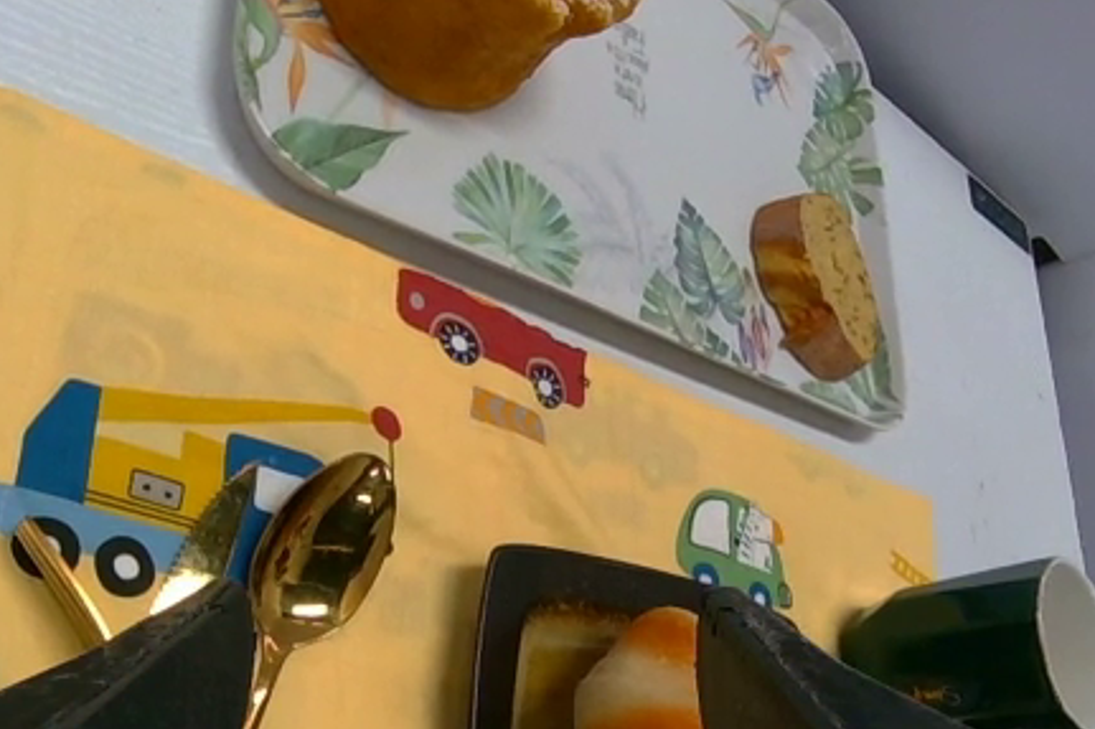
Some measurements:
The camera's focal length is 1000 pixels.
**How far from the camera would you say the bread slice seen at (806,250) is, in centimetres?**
54.5 centimetres from the camera.

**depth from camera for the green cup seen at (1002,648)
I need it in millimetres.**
It's about 459 millimetres away.

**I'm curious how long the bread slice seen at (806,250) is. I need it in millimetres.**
around 107 millimetres

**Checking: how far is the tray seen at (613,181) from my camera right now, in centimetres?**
Somewhere near 48.7 centimetres.

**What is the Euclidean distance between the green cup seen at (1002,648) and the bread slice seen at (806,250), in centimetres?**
It's about 23.2 centimetres.

